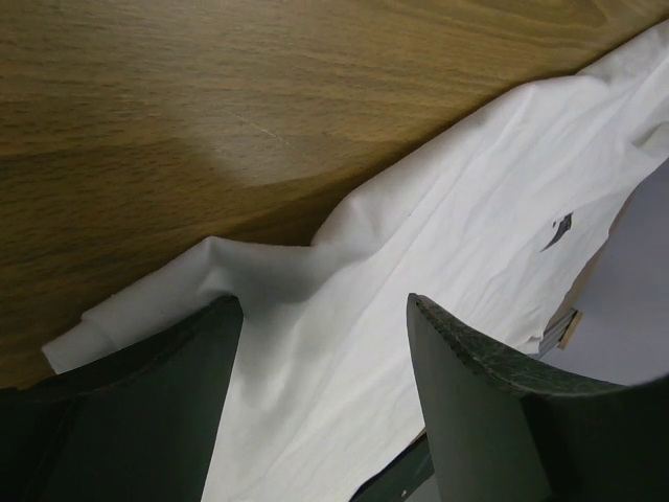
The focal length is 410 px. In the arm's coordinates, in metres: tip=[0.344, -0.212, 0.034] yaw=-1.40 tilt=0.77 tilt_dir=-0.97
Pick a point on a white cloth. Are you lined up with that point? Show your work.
White cloth: pixel (452, 227)
Spot straight below the gripper: (301, 286)
Error right in the picture ≈ 0.109 m
Error up in the picture ≈ -0.019 m, ignoring height (the point only appears above the landing spot because of the viewpoint)
Picture right, in the arm's axes = (cos(yaw), sin(yaw)) = (cos(-1.40), sin(-1.40)) = (0.170, -0.985)
Picture up, in the arm's axes = (-sin(yaw), cos(yaw)) = (0.985, 0.170)
Move = error right × picture right + error up × picture up = 0.109 × (0.170, -0.985) + (-0.019) × (0.985, 0.170) = (0.000, -0.111) m
New position = tip + move = (0.344, -0.212) + (0.000, -0.111) = (0.344, -0.323) m
Length of the move = √(0.000² + (-0.111)²) = 0.111 m
Lined up (within 0.02 m)? 0.111 ≥ 0.02, so no
